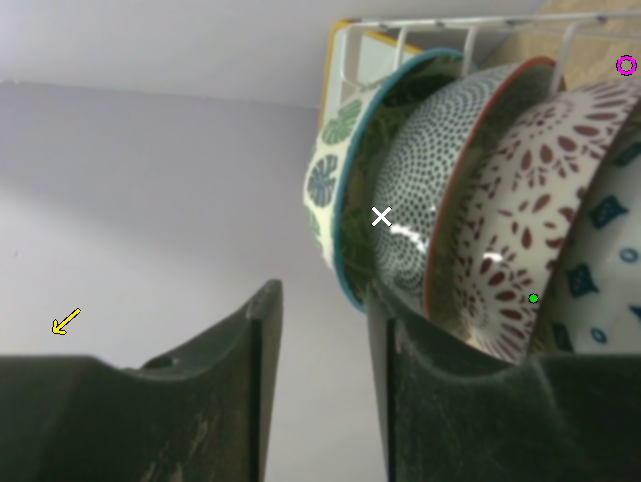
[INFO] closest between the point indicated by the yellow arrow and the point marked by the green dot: The point marked by the green dot
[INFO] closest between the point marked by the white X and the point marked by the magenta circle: The point marked by the white X
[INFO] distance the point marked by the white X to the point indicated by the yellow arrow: 0.703 meters
